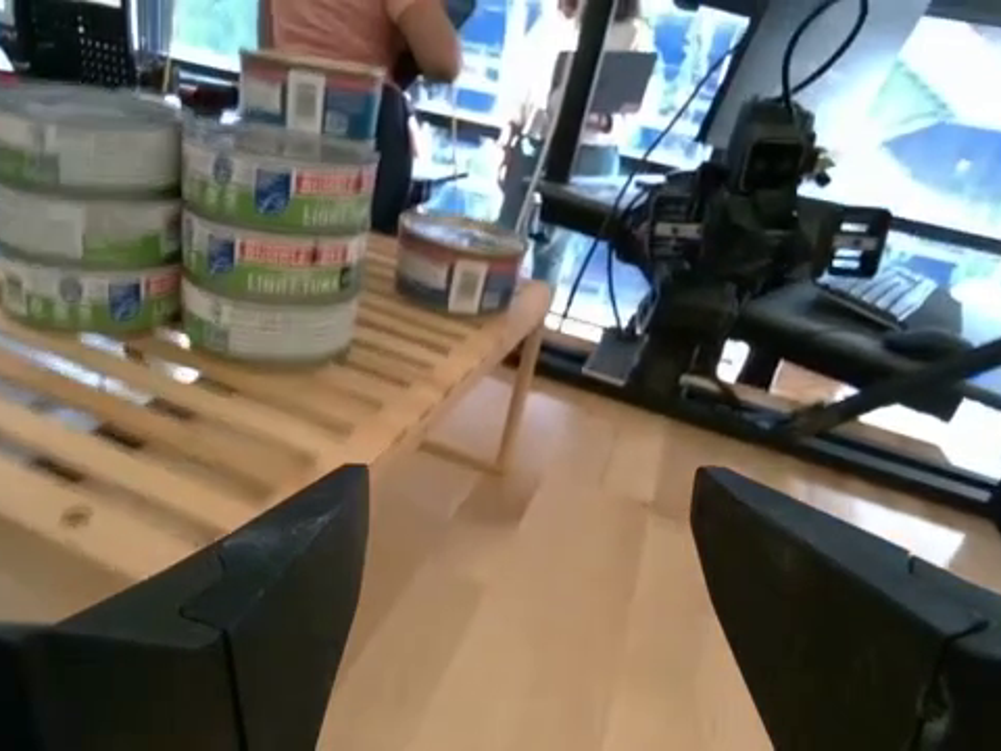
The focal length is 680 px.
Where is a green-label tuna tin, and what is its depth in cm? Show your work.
Position in the image: (274, 180)
Endpoints: (185, 167), (371, 194)
Size in pixels = √((371 - 185)² + (194 - 167)²) = 188 px
True size ≈ 7.7 cm
Distance = focal length · true size / size in pixels = 680 · 7.7 / 188 = 27.9 cm
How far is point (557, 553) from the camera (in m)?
0.49
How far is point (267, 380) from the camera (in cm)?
30.1
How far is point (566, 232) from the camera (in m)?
1.23
